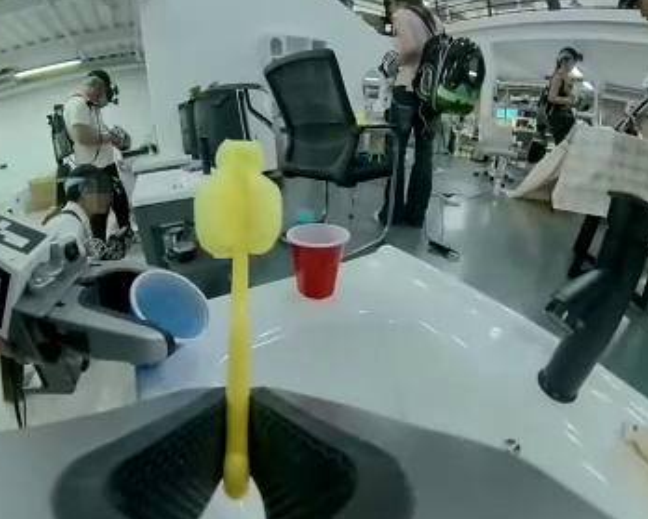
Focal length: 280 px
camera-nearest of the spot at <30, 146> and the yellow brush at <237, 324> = the yellow brush at <237, 324>
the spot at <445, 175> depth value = 3.40 m
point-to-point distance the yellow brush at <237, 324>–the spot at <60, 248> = 0.19 m
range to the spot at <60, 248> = 0.16 m
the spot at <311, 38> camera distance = 3.52 m
